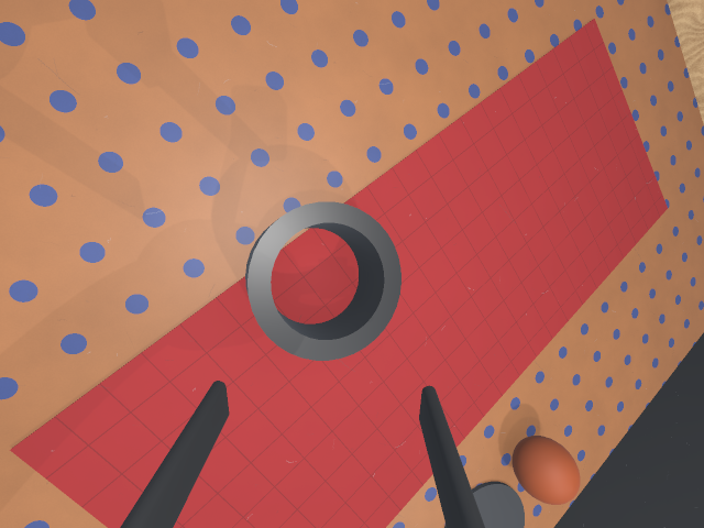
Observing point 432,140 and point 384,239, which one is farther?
point 432,140

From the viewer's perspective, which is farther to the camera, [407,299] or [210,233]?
[407,299]

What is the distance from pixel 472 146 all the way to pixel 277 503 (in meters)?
0.347

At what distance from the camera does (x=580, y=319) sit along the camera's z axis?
1.177 feet

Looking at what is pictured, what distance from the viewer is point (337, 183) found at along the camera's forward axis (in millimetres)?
253

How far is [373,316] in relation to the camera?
0.701 ft

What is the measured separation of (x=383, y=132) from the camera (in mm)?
265

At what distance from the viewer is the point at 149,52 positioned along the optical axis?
20.6 cm

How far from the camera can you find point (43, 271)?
191 millimetres

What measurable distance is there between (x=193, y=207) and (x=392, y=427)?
0.242 metres

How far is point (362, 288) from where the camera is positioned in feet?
0.818

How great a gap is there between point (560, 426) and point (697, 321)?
28.8cm

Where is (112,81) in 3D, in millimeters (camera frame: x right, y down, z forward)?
(-152, -116, 199)

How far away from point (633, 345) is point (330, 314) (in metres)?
0.402

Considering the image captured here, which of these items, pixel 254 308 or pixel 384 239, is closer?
pixel 254 308

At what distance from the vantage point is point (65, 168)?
19.3cm

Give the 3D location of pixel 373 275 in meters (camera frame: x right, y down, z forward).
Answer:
(0.016, 0.009, 0.232)
